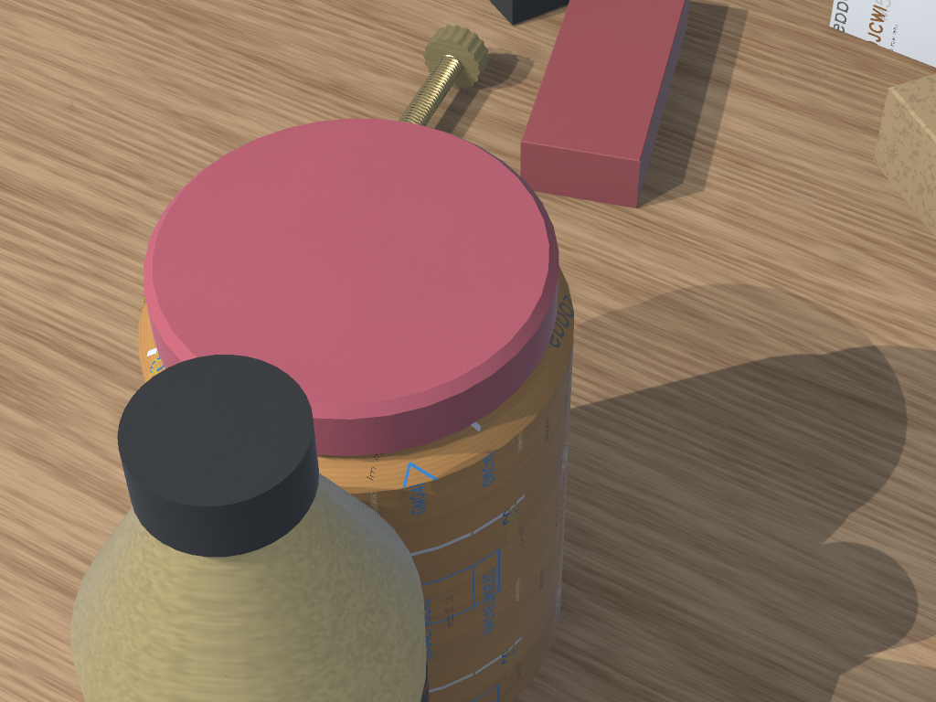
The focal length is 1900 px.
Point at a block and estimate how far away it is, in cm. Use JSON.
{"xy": [603, 99], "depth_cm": 56.5}
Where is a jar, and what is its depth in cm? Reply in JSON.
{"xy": [398, 356], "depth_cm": 35.7}
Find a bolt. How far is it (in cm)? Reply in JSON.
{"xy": [447, 69], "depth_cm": 58.5}
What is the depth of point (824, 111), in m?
0.589
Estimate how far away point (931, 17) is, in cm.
58.9
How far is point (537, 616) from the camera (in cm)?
43.2
